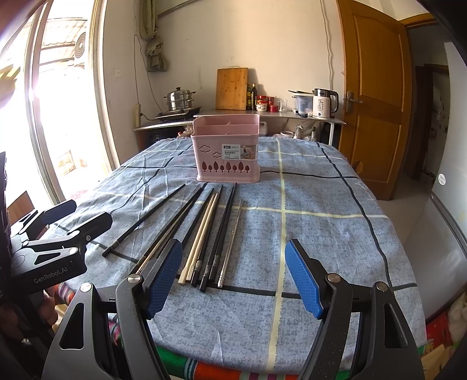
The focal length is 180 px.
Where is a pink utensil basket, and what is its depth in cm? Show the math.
Location: (224, 140)
Endpoints: (193, 148), (257, 148)
Size in pixels = 257 - 193 = 64 px
Physical size: about 13.8 cm
Distance from the camera = focal length * physical size / size in pixels = 180 * 13.8 / 64 = 38.8 cm
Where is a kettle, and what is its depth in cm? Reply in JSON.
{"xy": [321, 99], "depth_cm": 106.4}
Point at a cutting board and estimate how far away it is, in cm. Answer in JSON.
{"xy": [231, 90], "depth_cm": 152.4}
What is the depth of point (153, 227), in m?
0.288
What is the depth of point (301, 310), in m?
0.158
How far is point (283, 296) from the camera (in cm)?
17.6
